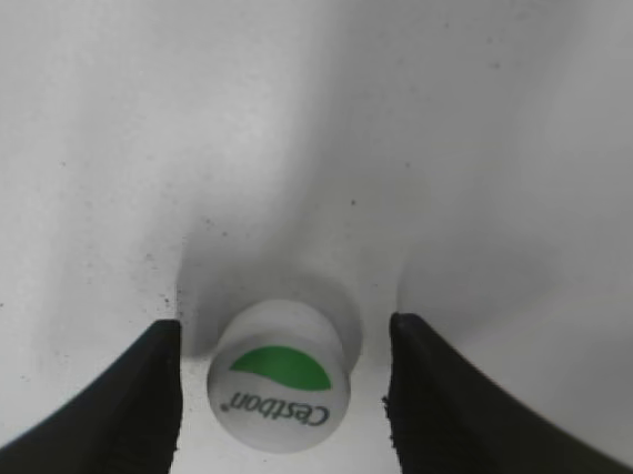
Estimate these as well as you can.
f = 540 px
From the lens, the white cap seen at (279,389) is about 4.5 inches away.
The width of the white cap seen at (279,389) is 1.2 inches.
